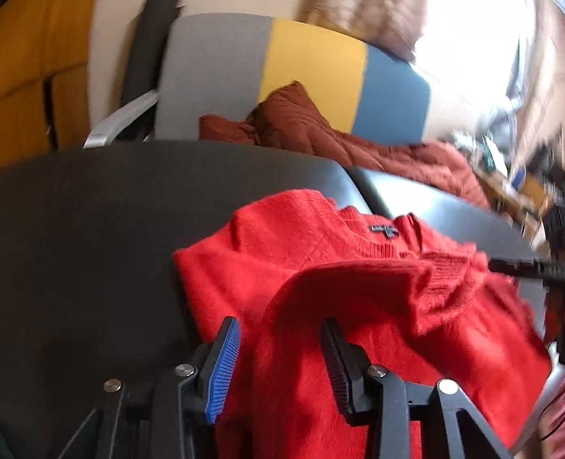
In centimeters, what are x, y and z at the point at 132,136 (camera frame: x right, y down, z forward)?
(-61.6, -40.5, 84.6)

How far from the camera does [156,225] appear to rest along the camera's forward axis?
0.785 feet

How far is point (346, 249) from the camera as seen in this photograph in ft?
0.79

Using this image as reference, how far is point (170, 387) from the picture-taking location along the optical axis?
6.1 cm

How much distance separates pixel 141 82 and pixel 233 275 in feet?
3.32

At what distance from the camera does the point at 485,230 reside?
47.5 cm

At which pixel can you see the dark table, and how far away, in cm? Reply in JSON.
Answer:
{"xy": [83, 233], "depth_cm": 20.7}

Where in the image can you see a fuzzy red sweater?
(349, 297)

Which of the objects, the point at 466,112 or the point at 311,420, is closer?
the point at 311,420

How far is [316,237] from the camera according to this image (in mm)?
238

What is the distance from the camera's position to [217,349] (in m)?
0.09

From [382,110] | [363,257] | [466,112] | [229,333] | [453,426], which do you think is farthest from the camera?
[466,112]

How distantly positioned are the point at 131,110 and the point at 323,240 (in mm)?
689

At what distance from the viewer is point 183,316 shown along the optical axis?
0.569ft

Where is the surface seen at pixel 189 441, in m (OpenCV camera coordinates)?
(-0.024, 0.054, 0.043)

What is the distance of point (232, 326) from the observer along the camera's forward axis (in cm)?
10.7

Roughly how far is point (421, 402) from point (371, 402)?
0.72 inches

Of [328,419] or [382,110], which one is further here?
[382,110]

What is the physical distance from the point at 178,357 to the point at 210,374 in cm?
10.0
